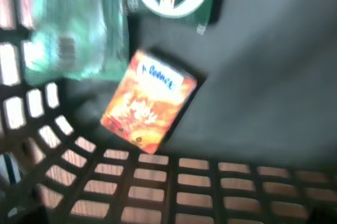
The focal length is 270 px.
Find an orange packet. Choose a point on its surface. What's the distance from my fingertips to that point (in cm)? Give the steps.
Where the fingertips would meet: pixel (172, 220), depth ≈ 9.5 cm
Orange packet: pixel (149, 101), depth ≈ 21.6 cm
Forward = object depth - fingertip depth = 21.6 - 9.5 = 12.1 cm
Right of the fingertips ≈ -1.9 cm
Down from the fingertips ≈ -5.3 cm
Total distance = sqrt(forward^2 + right^2 + down^2) = sqrt(12.1^2 + (-1.9)^2 + (-5.3)^2) = 13.3 cm
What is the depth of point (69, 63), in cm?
19.0
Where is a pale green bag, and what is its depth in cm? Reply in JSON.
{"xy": [74, 33], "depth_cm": 18.6}
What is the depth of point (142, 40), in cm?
22.3
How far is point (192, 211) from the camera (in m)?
0.190
